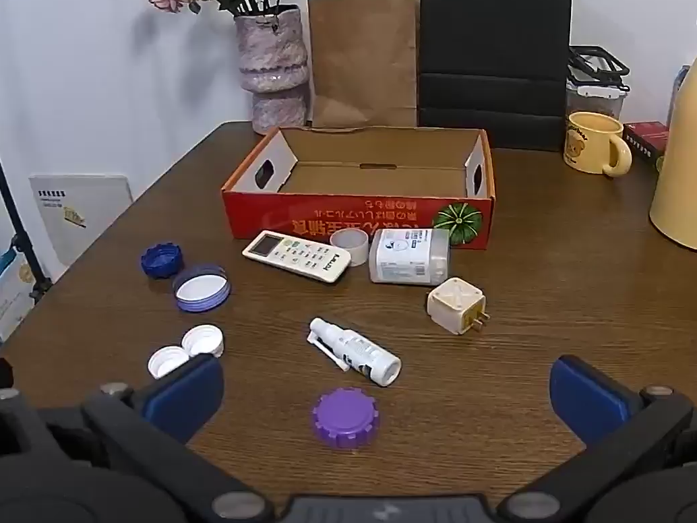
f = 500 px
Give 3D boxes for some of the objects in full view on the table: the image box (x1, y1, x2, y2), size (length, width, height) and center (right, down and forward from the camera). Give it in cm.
purple bottle cap: [311, 388, 380, 449], [5.1, 4.4, 1.9], [-0.4, 13.0, 39.3] cm
white tube bottle: [309, 317, 402, 387], [9.8, 2.4, 2.8], [0.1, 8.3, 45.0] cm

